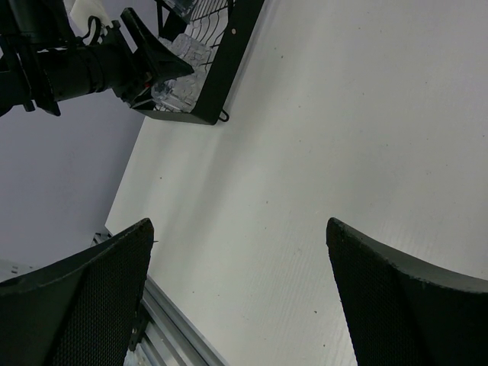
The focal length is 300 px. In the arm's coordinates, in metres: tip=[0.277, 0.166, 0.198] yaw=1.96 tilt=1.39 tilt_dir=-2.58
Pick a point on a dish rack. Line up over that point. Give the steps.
Dish rack: at (229, 20)
Where the gripper would land: (384, 270)
Error right in the image ≈ -0.131 m
Error up in the image ≈ 0.404 m
Image right, in the arm's axes = (cos(yaw), sin(yaw)) = (cos(1.96), sin(1.96)) = (-0.379, 0.925)
Image up, in the arm's axes = (-sin(yaw), cos(yaw)) = (-0.925, -0.379)
Move = error right × image right + error up × image up = -0.131 × (-0.379, 0.925) + 0.404 × (-0.925, -0.379) = (-0.324, -0.274) m
New position = tip + move = (0.277, 0.166) + (-0.324, -0.274) = (-0.047, -0.108) m
Distance to move = √((-0.324)² + (-0.274)²) = 0.424 m
Lined up before the move (within 0.02 m)? 0.424 ≥ 0.02, so no
